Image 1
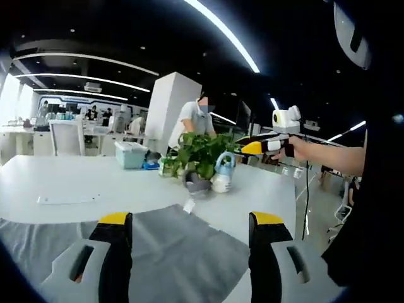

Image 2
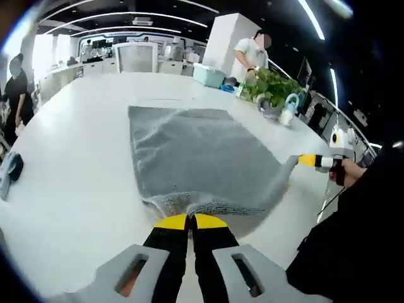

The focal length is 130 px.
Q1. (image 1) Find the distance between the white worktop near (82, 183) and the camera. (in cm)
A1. about 41.1 cm

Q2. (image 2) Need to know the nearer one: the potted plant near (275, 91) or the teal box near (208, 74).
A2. the potted plant

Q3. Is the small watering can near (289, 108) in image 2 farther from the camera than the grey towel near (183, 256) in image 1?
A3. yep

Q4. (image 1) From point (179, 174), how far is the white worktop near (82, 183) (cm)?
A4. about 49.2 cm

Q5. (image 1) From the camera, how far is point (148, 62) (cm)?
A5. about 272.7 cm

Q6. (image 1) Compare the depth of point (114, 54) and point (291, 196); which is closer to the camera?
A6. point (291, 196)

